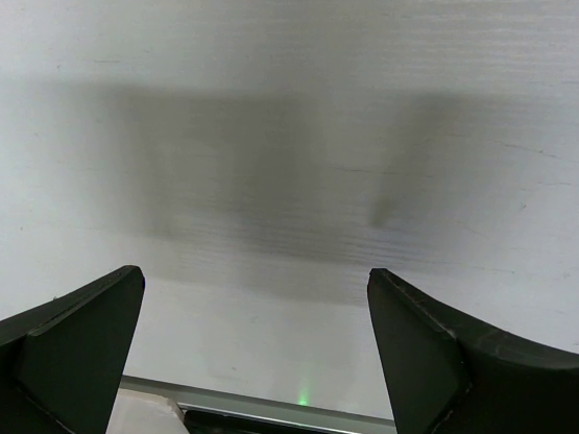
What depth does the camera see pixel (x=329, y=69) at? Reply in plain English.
Pixel (x=329, y=69) has a depth from the camera of 10.9 centimeters.

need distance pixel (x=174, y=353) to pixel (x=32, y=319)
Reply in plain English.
Taking depth into account, pixel (x=174, y=353) and pixel (x=32, y=319) are 18.6 centimeters apart.

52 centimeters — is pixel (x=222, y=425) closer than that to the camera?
yes

